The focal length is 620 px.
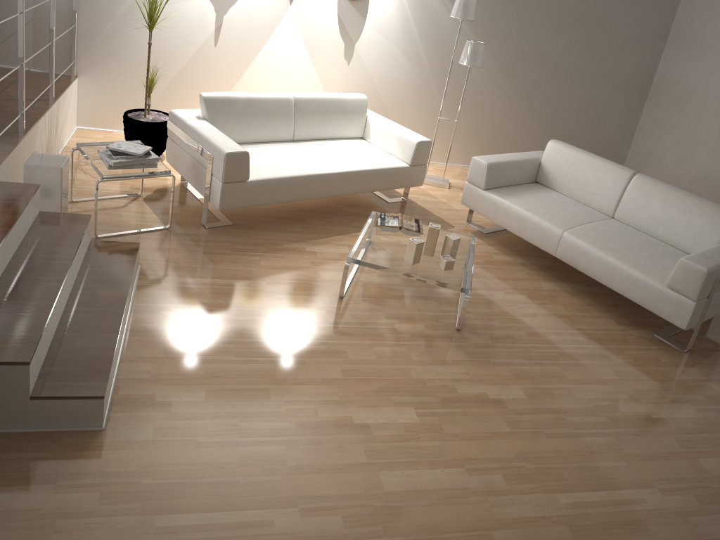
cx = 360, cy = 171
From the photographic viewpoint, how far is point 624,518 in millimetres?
2365

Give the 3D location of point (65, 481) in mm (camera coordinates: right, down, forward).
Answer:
(-995, 1050, 2082)

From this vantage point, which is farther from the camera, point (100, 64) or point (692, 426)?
point (100, 64)

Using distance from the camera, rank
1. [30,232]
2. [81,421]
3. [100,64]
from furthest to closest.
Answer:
1. [100,64]
2. [30,232]
3. [81,421]

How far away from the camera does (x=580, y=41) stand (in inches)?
237

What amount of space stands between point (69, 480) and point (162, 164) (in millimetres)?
2039

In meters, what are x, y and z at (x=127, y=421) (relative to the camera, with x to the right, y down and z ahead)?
(-0.90, 0.96, 2.37)

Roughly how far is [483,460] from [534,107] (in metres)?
4.28

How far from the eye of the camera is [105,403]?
2.34 m

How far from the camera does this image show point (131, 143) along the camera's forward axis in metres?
3.78

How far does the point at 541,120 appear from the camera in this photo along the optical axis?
625cm

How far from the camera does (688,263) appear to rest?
3.40m

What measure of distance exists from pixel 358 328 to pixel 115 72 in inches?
130

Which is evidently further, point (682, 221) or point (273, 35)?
point (273, 35)

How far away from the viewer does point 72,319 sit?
2.65 m

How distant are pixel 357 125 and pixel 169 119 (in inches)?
59.7

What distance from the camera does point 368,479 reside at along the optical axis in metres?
2.32

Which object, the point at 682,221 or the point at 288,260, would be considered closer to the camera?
the point at 288,260

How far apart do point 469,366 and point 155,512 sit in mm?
1630

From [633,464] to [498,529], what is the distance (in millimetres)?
806

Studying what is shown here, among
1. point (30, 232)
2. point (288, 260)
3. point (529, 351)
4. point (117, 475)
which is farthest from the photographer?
point (288, 260)

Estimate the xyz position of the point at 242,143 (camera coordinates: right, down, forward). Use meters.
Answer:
(-0.85, -0.21, 4.45)

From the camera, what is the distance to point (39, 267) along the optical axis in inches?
106
